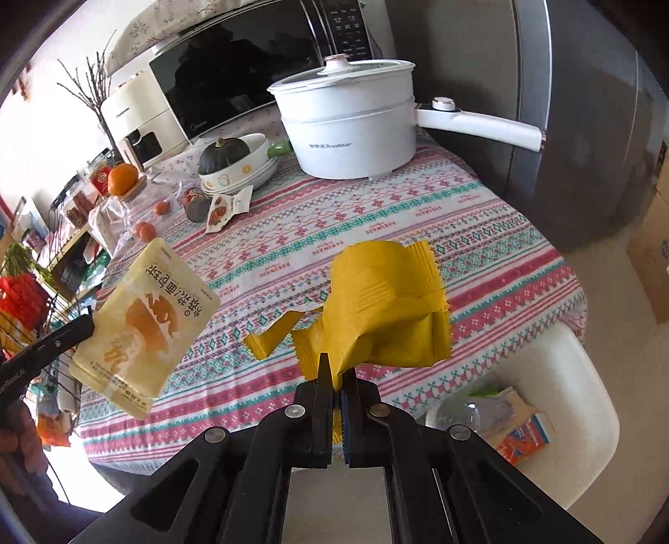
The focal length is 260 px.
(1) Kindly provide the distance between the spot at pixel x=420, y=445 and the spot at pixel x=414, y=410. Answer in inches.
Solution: 5.9in
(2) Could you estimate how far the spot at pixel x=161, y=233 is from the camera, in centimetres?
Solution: 46.3cm
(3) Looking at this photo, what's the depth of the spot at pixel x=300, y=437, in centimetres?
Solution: 7.1cm
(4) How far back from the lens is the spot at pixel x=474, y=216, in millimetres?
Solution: 291mm
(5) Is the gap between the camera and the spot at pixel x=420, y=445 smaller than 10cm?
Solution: yes
